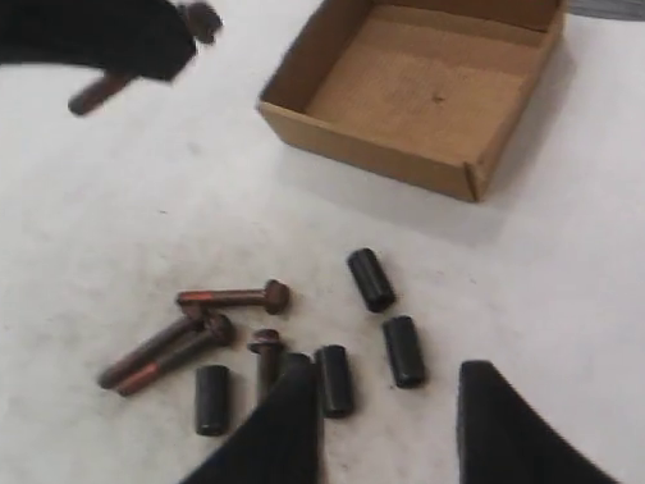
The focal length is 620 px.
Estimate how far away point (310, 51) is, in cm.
44.1
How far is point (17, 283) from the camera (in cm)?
43.0
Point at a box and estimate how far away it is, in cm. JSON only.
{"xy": [365, 151], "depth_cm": 38.7}
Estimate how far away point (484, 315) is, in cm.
34.1
